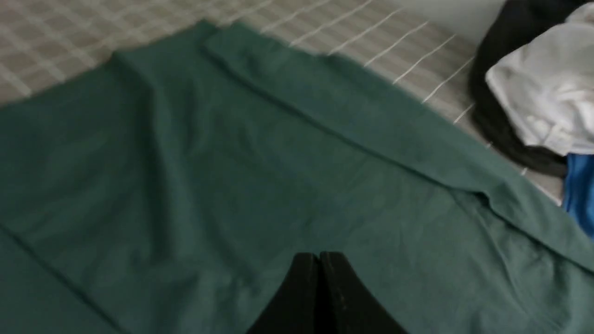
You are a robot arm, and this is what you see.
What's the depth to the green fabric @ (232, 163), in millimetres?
423 millimetres
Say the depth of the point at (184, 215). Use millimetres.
376 millimetres
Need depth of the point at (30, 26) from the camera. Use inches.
20.2 inches
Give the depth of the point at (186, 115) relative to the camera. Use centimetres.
45.0 centimetres
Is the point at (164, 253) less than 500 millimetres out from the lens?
Yes
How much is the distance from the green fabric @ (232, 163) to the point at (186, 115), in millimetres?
78 millimetres
